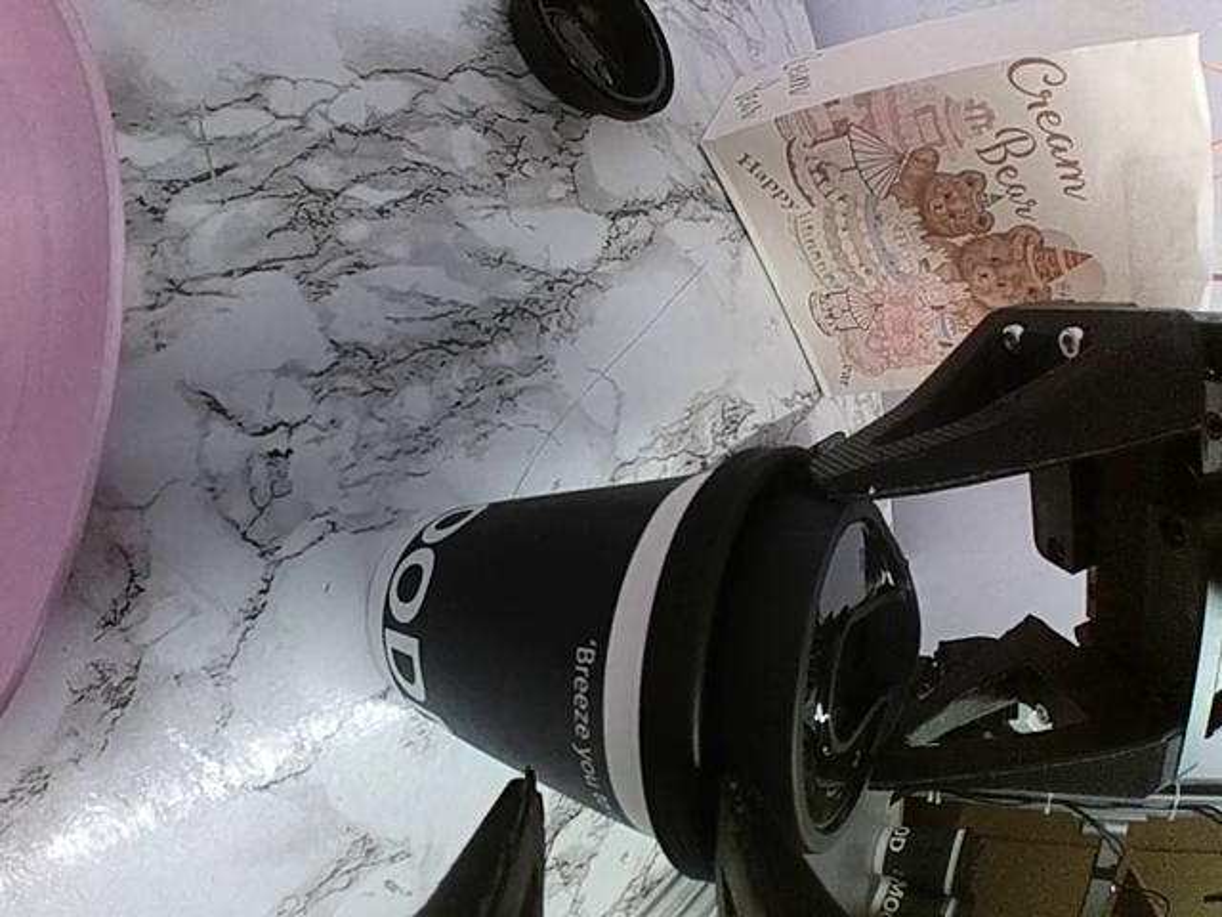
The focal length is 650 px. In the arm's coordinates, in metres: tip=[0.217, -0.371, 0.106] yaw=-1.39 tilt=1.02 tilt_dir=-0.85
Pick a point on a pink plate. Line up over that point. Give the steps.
Pink plate: pixel (65, 363)
Spot straight below the gripper: (628, 807)
Offset right in the picture ≈ -0.066 m
Offset up in the picture ≈ 0.076 m
Picture right, in the arm's axes = (cos(yaw), sin(yaw)) = (cos(-1.39), sin(-1.39)) = (0.180, -0.984)
Picture up, in the arm's axes = (-sin(yaw), cos(yaw)) = (0.984, 0.180)
Move = offset right × picture right + offset up × picture up = -0.066 × (0.180, -0.984) + 0.076 × (0.984, 0.180) = (0.063, 0.079) m
New position = tip + move = (0.217, -0.371) + (0.063, 0.079) = (0.280, -0.292) m
Distance to move = √(0.063² + 0.079²) = 0.101 m
Lined up before the move (within 0.02 m)? 0.101 ≥ 0.02, so no
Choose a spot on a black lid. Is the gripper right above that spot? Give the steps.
Black lid: pixel (600, 52)
Spot straight below the gripper: (628, 807)
Offset right in the picture ≈ 0.113 m (as if seen from straight overhead; perspective puts the point's pixel left of the landing spot)
Offset up in the picture ≈ 0.242 m
Picture right, in the arm's axes = (cos(yaw), sin(yaw)) = (cos(-1.39), sin(-1.39)) = (0.180, -0.984)
Picture up, in the arm's axes = (-sin(yaw), cos(yaw)) = (0.984, 0.180)
Move = offset right × picture right + offset up × picture up = 0.113 × (0.180, -0.984) + 0.242 × (0.984, 0.180) = (0.258, -0.068) m
New position = tip + move = (0.217, -0.371) + (0.258, -0.068) = (0.475, -0.439) m
Distance to move = √(0.258² + (-0.068)²) = 0.267 m
Lined up (within 0.02 m)? 0.267 ≥ 0.02, so no
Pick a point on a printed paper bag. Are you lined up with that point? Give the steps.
Printed paper bag: pixel (923, 205)
Spot straight below the gripper: (628, 807)
Offset right in the picture ≈ 0.265 m
Offset up in the picture ≈ 0.200 m
Picture right, in the arm's axes = (cos(yaw), sin(yaw)) = (cos(-1.39), sin(-1.39)) = (0.180, -0.984)
Picture up, in the arm's axes = (-sin(yaw), cos(yaw)) = (0.984, 0.180)
Move = offset right × picture right + offset up × picture up = 0.265 × (0.180, -0.984) + 0.200 × (0.984, 0.180) = (0.244, -0.225) m
New position = tip + move = (0.217, -0.371) + (0.244, -0.225) = (0.461, -0.596) m
Distance to move = √(0.244² + (-0.225)²) = 0.332 m
Lined up (within 0.02 m)? 0.332 ≥ 0.02, so no
